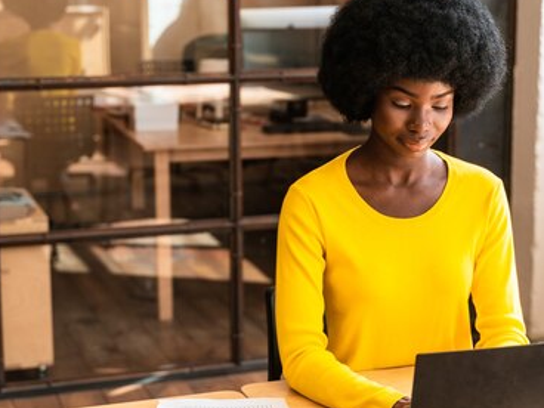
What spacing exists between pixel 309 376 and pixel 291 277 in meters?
0.21

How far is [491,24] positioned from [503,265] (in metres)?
0.44

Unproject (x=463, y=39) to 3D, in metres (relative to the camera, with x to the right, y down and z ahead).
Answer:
(0.33, -0.29, 2.16)

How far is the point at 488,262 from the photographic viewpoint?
2.26m

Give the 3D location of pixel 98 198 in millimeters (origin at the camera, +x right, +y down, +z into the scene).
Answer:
(-530, -16, 3818)

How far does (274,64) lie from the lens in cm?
393

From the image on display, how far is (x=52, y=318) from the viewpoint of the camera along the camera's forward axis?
12.6ft

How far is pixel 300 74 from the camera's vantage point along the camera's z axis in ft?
13.0

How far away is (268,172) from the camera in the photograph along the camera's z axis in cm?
399

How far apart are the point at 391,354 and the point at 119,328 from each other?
6.03ft

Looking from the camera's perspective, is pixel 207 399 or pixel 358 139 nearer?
pixel 207 399

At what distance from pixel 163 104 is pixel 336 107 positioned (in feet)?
5.08

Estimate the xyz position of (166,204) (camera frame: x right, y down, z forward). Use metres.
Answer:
(-0.33, 0.00, 3.90)

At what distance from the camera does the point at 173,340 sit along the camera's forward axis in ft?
13.2

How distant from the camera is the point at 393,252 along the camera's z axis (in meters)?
2.19

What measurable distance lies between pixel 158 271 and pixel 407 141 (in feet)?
6.21

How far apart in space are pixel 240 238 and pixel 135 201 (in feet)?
1.18

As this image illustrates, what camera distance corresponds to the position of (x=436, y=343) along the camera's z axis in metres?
2.26

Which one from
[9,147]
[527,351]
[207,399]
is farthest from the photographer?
[9,147]

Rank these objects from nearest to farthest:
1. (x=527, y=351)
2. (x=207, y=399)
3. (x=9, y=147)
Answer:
(x=527, y=351) → (x=207, y=399) → (x=9, y=147)

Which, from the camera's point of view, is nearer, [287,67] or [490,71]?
[490,71]

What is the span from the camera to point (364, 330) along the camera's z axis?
2233 mm
